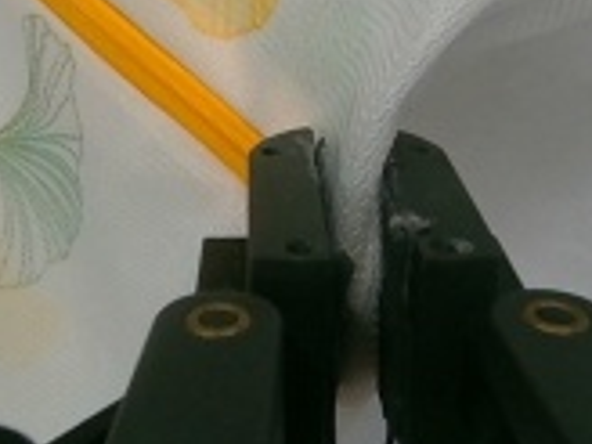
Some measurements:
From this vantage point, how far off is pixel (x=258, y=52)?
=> 0.143 meters
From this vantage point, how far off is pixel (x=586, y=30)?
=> 0.150 meters
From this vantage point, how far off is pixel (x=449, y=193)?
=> 0.089 meters
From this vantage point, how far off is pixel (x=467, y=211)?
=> 0.085 meters
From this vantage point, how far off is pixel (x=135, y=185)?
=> 0.163 meters
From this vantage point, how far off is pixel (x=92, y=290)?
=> 0.169 meters
